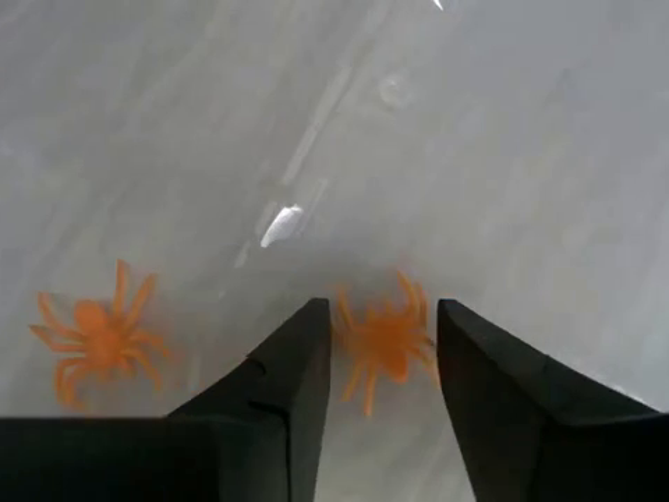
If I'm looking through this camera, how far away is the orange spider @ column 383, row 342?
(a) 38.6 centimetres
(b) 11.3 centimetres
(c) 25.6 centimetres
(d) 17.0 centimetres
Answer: b
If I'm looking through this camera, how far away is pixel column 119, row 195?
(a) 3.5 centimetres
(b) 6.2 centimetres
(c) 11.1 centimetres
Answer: c
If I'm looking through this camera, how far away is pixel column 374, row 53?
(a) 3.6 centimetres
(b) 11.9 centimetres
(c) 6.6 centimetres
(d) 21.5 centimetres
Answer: b
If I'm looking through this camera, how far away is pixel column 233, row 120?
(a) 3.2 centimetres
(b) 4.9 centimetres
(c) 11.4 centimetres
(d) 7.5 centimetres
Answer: c
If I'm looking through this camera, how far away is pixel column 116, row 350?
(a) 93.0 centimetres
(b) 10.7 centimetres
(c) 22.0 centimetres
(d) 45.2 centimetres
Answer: b
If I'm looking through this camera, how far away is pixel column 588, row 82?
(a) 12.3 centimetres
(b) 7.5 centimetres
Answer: a
